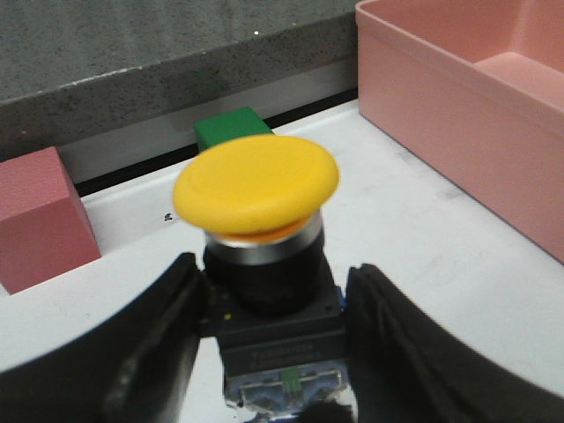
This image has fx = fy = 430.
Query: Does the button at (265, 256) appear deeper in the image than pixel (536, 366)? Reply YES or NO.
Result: NO
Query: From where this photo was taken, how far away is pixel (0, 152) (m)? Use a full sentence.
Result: Seen from the camera, pixel (0, 152) lies at a depth of 0.300 metres.
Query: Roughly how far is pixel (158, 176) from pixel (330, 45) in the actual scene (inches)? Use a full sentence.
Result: Pixel (158, 176) and pixel (330, 45) are 7.5 inches apart.
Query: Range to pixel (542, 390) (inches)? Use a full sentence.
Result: Measured from the camera, pixel (542, 390) is 2.6 inches away.
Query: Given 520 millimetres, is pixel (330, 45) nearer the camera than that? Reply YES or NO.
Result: YES
